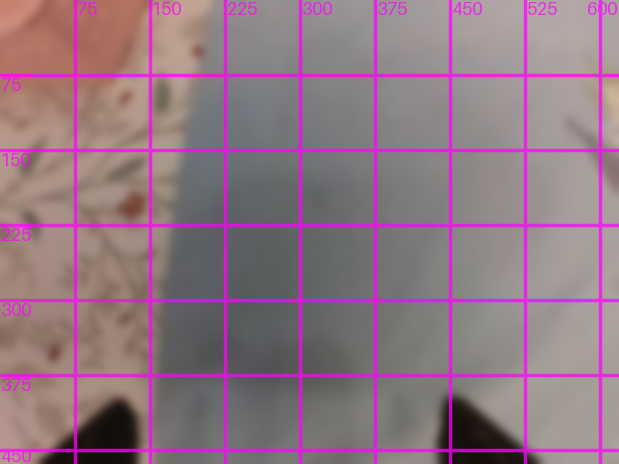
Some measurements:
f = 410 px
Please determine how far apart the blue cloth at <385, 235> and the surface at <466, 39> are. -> 0.121m
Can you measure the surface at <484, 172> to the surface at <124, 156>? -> 0.185m
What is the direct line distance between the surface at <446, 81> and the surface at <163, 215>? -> 0.159m
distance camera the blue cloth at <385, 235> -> 0.178m
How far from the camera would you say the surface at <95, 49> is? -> 0.185m
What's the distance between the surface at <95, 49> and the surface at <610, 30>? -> 0.313m
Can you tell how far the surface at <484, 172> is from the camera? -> 0.179m
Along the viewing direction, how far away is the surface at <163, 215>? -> 0.192m
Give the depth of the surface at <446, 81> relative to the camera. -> 0.191m
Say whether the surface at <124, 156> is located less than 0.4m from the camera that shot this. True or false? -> True
